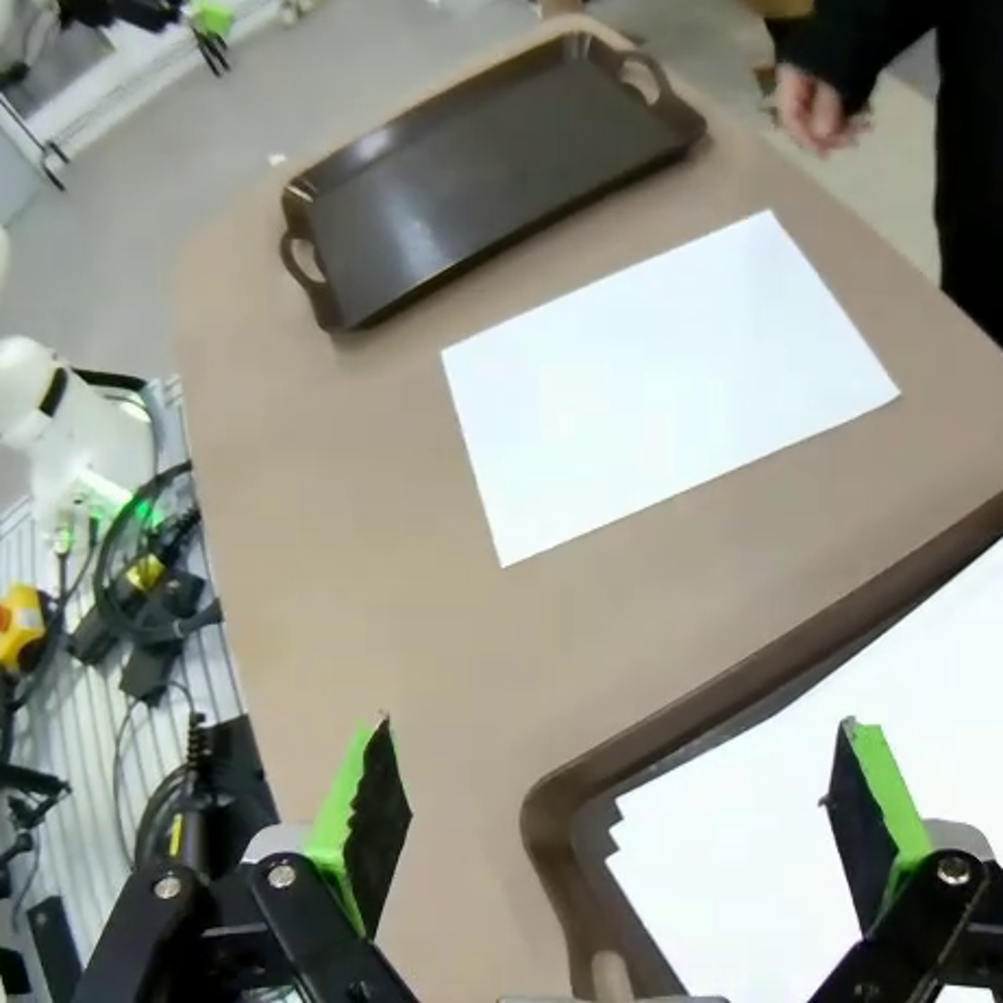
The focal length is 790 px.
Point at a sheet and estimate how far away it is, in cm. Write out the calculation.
Location: (664, 379)
Edge pixels: (468, 460), (836, 302)
Size in the image = √((836 - 468)² + (460 - 302)²) = 400 px
True size ≈ 29.6 cm
Distance from the camera = focal length × true size / size in the image = 790 × 29.6 / 400 = 58.5 cm
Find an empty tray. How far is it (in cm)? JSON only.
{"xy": [490, 166], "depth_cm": 72.4}
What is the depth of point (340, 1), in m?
3.232
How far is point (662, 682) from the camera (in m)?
0.463
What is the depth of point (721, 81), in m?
2.087
